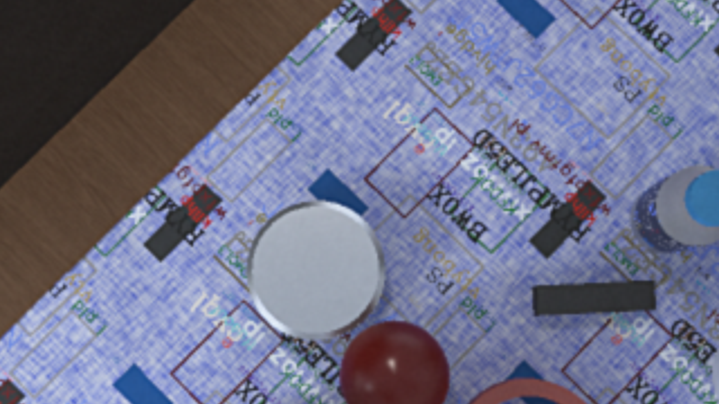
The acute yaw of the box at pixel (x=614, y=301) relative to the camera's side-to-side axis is 3 deg.
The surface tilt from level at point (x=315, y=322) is 3 deg.
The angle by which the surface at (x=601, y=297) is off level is 0 deg.
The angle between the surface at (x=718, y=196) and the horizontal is 0 deg.
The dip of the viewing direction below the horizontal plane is 83 deg.
